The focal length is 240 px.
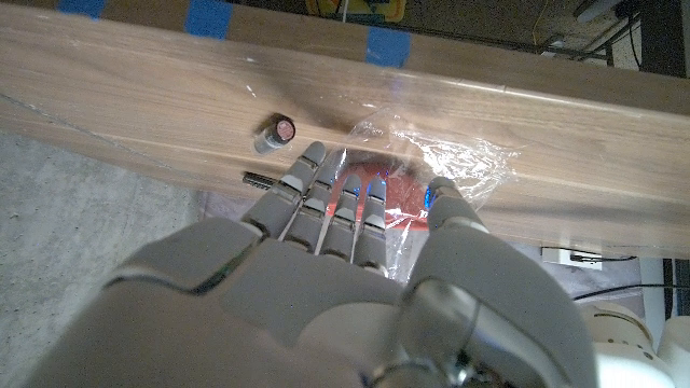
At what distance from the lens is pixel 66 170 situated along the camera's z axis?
51.5cm

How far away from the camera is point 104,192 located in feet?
1.94

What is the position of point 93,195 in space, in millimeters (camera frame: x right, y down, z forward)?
(-612, -15, 571)

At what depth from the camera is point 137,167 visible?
19.80 inches

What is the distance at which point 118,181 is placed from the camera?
0.62 m

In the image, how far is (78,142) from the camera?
0.35m

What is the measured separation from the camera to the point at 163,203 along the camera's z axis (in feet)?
2.47

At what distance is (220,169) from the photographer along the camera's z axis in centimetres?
37.4

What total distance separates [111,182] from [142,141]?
18.57 inches

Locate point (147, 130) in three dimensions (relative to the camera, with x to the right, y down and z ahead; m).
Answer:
(-0.216, -0.070, 0.255)

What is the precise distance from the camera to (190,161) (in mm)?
351

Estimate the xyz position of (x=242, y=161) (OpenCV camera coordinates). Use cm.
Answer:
(-13.8, -4.9, 30.6)

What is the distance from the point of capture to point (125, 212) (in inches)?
25.56
